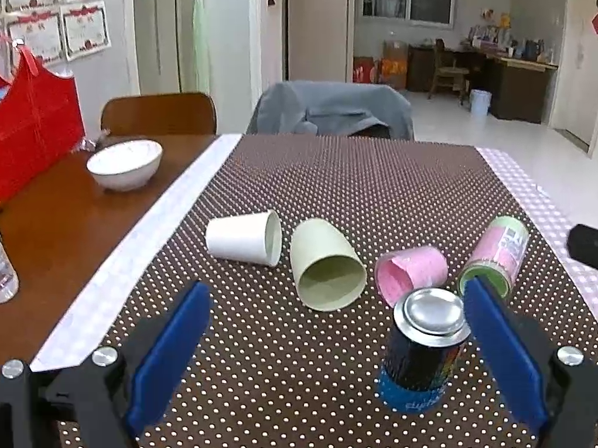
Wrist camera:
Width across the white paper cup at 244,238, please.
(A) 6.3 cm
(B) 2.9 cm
(A)
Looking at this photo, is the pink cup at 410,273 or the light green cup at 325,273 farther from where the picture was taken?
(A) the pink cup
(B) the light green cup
(B)
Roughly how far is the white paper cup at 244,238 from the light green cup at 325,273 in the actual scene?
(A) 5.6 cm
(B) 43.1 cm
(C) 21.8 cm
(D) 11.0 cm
(D)
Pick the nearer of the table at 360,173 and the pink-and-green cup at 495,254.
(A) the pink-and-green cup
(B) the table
(A)
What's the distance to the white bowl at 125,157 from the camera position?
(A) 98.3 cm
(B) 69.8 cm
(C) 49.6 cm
(B)
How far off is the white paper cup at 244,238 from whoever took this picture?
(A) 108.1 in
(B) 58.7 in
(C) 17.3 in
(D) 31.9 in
(C)
